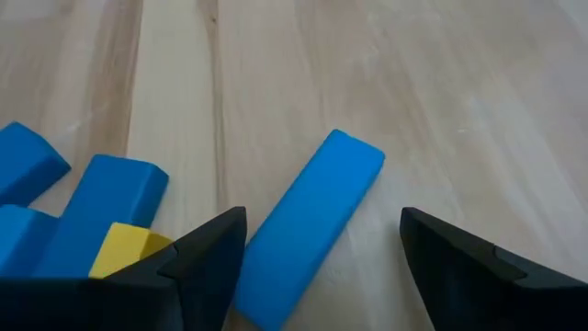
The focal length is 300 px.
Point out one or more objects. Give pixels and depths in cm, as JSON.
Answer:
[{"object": "yellow block", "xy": [128, 248], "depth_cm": 9.7}, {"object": "long blue bar", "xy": [310, 226], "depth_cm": 10.5}]

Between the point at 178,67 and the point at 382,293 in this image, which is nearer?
the point at 382,293

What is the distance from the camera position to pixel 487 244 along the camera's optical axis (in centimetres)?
7.6

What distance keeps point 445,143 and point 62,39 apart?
0.22 meters

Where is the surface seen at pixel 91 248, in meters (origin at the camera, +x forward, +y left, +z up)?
(0.106, 0.073, -0.029)

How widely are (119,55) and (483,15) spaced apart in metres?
0.20

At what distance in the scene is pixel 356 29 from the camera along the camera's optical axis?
0.16 meters

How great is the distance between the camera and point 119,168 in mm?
118

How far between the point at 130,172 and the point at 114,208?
0.01 m

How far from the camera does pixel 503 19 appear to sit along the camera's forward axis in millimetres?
159

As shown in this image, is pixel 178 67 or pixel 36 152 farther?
pixel 178 67

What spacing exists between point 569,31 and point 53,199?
0.26 meters

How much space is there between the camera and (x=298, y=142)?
0.446 ft

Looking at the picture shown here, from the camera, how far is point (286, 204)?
10.8cm

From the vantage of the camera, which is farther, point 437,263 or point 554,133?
point 554,133

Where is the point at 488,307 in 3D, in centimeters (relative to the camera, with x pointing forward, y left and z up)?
(6.5, -4.2, -3.1)

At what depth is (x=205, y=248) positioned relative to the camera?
0.07 metres

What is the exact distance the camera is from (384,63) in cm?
15.1
